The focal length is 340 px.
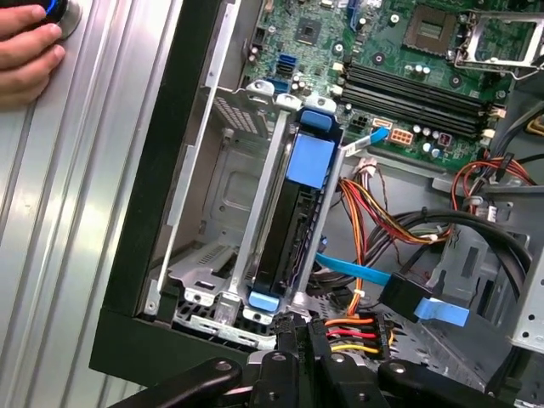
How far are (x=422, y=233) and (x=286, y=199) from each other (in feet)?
0.617

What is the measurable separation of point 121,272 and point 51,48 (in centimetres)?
29.1

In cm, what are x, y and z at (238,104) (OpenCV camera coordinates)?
(-2.2, -6.7, 21.8)

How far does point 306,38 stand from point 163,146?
0.218 meters

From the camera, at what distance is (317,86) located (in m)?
0.325

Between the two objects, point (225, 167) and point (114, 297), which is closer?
point (114, 297)

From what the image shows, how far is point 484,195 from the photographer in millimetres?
298

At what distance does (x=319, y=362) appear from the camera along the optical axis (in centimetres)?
11.7

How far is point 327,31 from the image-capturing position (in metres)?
0.323

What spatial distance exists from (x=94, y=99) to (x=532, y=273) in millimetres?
404

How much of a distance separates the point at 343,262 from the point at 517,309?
10.2 centimetres

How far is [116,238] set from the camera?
0.360m

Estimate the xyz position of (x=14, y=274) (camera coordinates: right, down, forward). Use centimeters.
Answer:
(-28.5, 7.3, 36.7)

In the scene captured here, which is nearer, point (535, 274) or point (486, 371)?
point (535, 274)

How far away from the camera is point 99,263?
363 millimetres

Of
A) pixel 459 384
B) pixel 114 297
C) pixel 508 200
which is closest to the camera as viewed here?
pixel 459 384

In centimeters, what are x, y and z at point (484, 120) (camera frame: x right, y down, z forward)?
(19.7, -8.2, 30.9)

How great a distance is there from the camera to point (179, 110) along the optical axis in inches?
6.85

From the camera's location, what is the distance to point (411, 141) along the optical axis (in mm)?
323

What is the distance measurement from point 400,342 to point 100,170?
13.11 inches

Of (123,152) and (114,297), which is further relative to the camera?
(123,152)

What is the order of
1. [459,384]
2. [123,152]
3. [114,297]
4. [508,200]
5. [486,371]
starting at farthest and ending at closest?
[123,152]
[508,200]
[486,371]
[114,297]
[459,384]

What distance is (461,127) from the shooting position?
31.4cm
